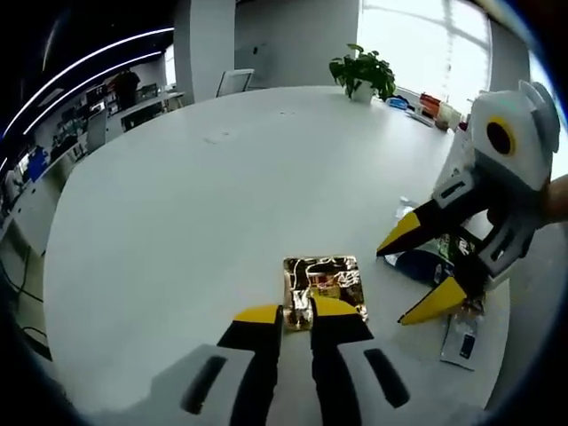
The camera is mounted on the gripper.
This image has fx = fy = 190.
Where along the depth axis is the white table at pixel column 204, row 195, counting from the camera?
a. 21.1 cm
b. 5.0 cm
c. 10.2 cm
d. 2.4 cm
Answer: a
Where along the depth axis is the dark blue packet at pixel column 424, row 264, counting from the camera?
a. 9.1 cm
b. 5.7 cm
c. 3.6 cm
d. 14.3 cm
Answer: d
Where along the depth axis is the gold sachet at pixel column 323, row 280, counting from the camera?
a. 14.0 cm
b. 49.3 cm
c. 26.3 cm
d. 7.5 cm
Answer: a
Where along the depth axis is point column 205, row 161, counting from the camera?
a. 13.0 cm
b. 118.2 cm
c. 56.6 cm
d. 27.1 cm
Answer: d
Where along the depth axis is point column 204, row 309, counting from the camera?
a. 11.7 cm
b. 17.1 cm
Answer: a
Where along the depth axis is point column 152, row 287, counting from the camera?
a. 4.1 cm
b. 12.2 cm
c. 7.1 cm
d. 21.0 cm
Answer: b
